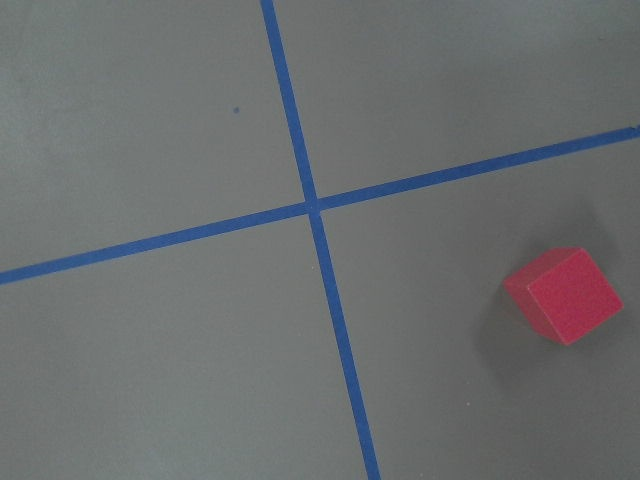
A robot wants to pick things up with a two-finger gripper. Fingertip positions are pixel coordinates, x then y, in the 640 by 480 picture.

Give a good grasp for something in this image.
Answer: [[506, 326], [604, 260]]

